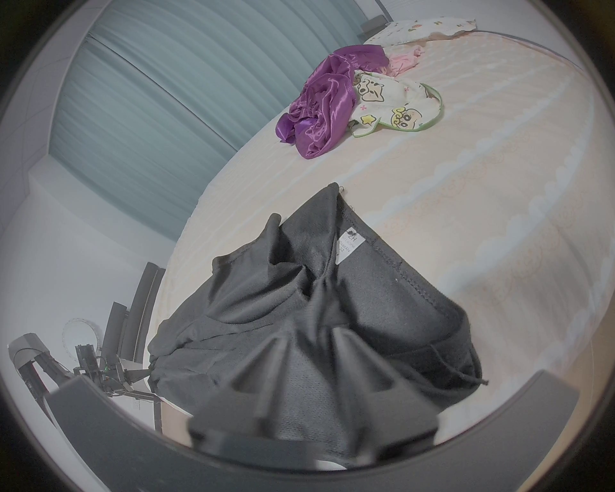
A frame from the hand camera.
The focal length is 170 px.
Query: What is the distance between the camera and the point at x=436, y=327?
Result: approximately 6.9 cm
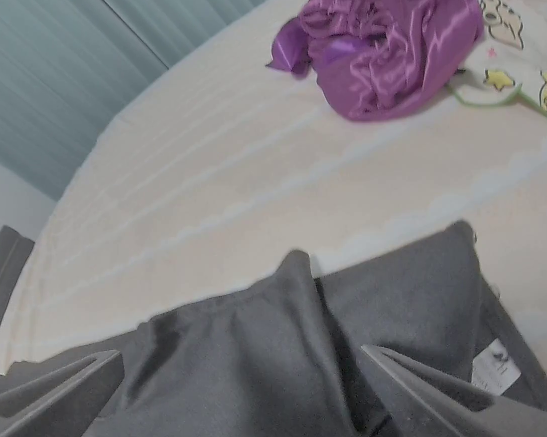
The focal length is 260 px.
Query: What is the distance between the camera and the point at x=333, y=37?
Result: approximately 23.9 cm
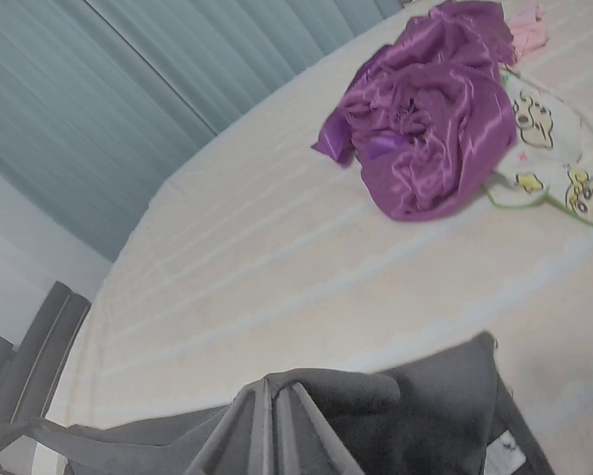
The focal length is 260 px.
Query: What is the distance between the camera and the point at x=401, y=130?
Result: approximately 24.9 cm
